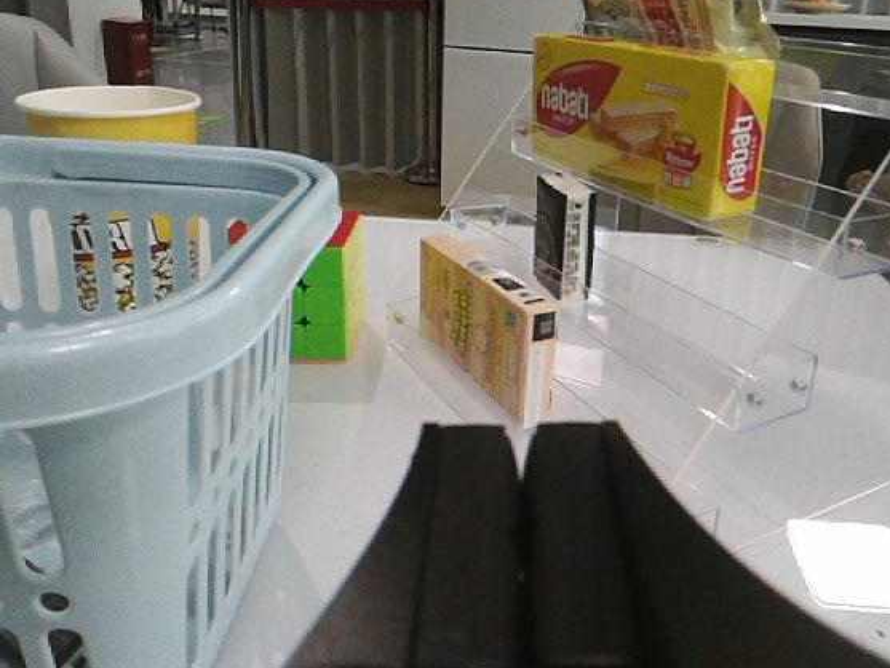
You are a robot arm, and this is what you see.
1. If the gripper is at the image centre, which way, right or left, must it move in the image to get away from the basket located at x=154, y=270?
Right
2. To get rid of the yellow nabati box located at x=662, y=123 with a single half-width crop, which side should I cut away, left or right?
Right
